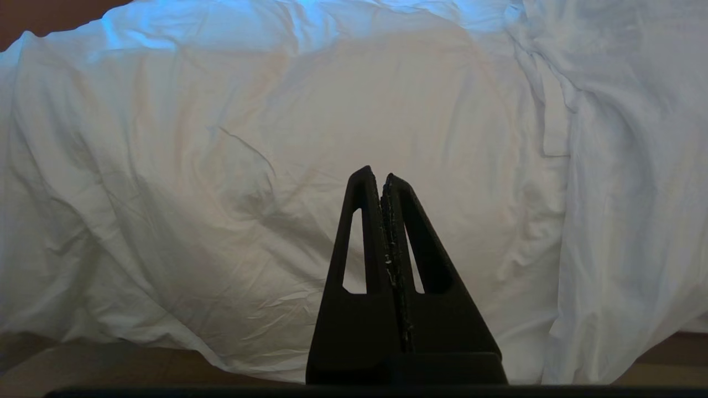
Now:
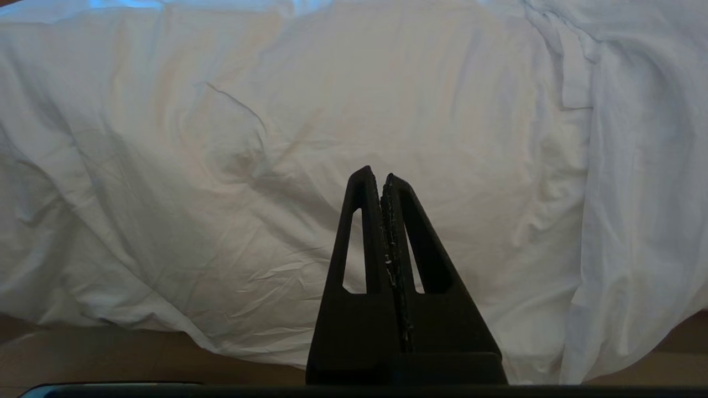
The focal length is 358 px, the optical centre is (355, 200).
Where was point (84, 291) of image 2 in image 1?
[104, 312]
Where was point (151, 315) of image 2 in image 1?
[166, 335]
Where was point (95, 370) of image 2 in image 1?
[108, 380]
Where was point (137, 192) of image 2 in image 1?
[157, 227]
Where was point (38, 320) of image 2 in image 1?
[62, 339]
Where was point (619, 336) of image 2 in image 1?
[590, 365]
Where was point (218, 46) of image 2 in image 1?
[230, 89]
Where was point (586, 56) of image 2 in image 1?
[567, 105]
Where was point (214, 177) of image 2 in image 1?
[227, 214]
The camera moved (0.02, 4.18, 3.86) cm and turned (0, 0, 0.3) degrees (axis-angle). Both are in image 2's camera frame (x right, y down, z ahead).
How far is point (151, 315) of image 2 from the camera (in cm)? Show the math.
Same point in image 1: (166, 335)
Lens distortion: small
Corrected for the turn = (166, 335) rotated by (0, 0, -0.3) degrees = (167, 336)
Disparity in y = 336 - 315 = 21 px
Pixels from centre = 336 - 200 = 136 px
Depth = (focal length · move down - pixels from centre · move ahead) / disparity = (358 · 4.18 - 136 · 3.86) / 21 = (1496.44 - 524.96) / 21 = 971.48 / 21 = 46.3 cm
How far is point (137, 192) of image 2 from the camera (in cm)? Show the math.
Same point in image 1: (157, 227)
Lens distortion: small
Corrected for the turn = (157, 227) rotated by (0, 0, -0.3) degrees = (157, 228)
Disparity in y = 228 - 192 = 36 px
Pixels from centre = 228 - 200 = 28 px
Depth = (focal length · move down - pixels from centre · move ahead) / disparity = (358 · 4.18 - 28 · 3.86) / 36 = (1496.44 - 108.08) / 36 = 1388.36 / 36 = 38.6 cm
